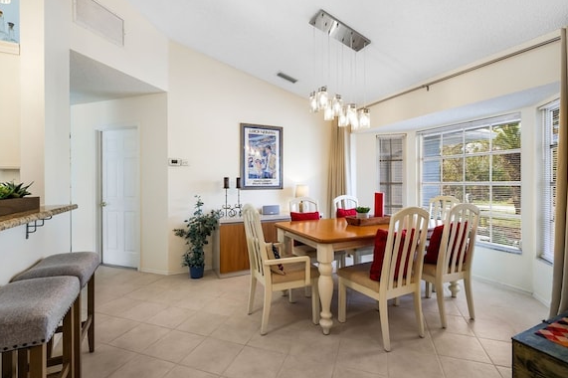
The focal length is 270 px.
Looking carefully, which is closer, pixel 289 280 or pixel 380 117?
pixel 289 280

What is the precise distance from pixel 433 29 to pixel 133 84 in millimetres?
3324

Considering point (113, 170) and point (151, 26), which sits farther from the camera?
point (113, 170)

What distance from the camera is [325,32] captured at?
8.91 feet

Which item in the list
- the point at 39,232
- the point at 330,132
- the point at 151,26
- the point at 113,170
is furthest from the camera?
the point at 330,132

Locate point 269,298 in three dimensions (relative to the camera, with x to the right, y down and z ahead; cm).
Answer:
(-12, 89, 221)

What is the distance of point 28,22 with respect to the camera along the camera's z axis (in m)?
2.11

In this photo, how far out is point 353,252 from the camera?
114 inches

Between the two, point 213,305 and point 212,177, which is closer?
point 213,305

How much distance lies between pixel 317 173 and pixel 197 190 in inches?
82.4

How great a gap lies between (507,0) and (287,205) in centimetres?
342

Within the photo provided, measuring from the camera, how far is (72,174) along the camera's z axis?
13.4 ft

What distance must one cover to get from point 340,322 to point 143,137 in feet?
11.1

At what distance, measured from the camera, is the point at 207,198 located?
154 inches

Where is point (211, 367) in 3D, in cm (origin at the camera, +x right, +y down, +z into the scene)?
(-49, 120, 183)

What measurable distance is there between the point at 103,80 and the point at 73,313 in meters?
2.71

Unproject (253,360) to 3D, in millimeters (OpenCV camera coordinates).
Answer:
(-215, 1194, 1892)

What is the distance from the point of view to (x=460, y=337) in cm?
215

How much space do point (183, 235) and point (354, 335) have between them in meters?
2.52

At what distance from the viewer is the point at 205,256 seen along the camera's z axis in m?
3.86

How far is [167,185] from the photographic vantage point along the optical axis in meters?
3.64

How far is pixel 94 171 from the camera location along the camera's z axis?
4.02 meters

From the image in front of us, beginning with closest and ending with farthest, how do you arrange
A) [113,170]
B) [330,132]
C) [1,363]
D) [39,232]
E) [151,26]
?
[1,363]
[39,232]
[151,26]
[113,170]
[330,132]
